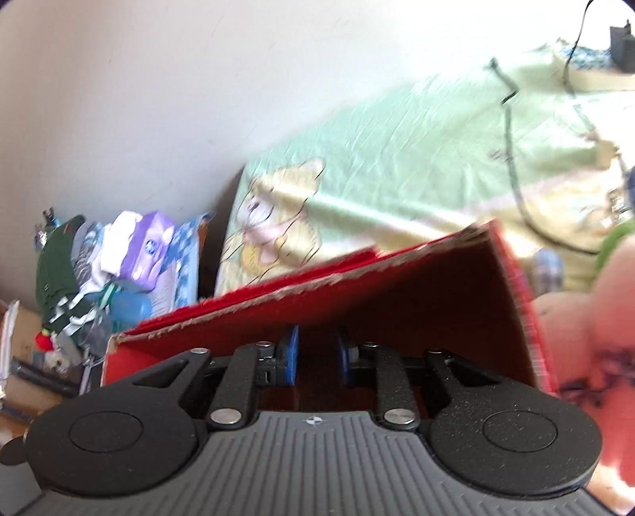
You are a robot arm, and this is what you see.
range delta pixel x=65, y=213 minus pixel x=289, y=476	0.57 m.
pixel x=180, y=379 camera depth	0.07 m.
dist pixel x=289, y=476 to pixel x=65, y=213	0.91 m.
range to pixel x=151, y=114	0.43 m.
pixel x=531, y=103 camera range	0.27 m.
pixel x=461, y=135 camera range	0.30 m.
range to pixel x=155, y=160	0.52 m.
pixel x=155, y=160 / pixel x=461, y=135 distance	0.54 m.
